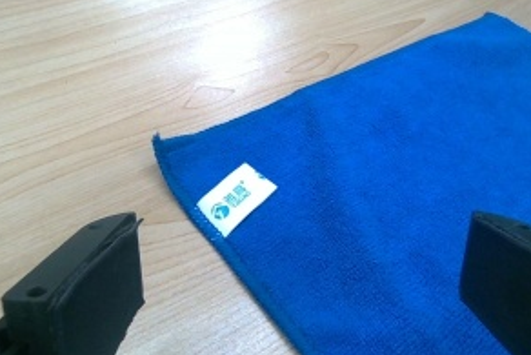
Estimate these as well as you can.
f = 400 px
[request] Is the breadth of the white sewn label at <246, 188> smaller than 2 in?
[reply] Yes
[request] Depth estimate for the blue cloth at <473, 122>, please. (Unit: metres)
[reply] 0.230 m
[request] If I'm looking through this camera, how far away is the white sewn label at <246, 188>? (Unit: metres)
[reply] 0.184 m
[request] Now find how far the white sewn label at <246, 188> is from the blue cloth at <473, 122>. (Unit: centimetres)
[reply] 14.6 cm
